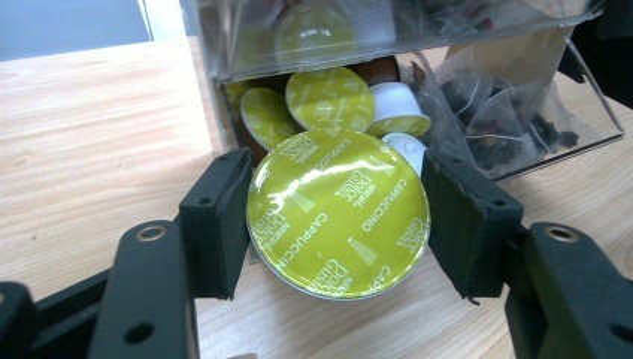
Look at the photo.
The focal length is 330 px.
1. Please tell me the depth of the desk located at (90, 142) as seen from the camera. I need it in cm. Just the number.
29.7
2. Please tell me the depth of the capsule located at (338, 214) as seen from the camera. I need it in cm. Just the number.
8.3
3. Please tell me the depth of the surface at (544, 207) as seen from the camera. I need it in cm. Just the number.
27.9
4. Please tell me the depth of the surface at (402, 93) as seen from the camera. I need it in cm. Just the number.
20.1
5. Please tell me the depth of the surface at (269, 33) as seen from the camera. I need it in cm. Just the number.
16.1
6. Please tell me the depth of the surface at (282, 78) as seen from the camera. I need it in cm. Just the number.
21.3
